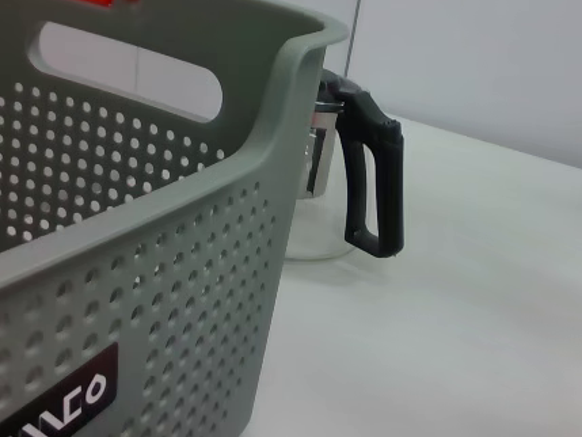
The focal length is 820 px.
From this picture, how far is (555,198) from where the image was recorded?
0.790 metres

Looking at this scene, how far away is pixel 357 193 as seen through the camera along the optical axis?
56.3cm

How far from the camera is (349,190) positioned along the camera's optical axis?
0.565 m

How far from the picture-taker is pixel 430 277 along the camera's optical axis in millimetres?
586

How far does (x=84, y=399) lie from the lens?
0.238 m

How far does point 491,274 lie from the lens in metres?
0.606

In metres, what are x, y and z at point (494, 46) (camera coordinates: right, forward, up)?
(0.227, 0.913, 0.192)

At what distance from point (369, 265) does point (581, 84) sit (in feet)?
1.428

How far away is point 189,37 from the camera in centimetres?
38.7

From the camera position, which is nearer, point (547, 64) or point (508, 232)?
point (508, 232)

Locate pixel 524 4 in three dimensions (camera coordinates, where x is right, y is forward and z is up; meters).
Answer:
(0.253, 0.885, 0.232)

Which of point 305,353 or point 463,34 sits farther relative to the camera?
point 463,34

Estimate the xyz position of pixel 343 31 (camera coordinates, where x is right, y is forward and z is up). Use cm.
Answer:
(2.1, 32.2, 7.3)

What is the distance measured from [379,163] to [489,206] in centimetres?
24.1

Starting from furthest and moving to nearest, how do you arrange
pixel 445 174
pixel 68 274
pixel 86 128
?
pixel 445 174 → pixel 86 128 → pixel 68 274

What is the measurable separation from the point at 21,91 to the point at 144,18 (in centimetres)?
8.6

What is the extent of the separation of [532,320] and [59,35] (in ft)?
1.204

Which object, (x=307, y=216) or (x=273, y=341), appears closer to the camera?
(x=273, y=341)

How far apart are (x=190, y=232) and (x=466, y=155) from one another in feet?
2.159

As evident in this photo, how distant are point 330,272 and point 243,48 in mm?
235

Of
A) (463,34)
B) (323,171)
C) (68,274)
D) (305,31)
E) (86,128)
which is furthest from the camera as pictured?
(463,34)

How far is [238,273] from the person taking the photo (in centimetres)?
31.1

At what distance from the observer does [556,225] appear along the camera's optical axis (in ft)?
2.362
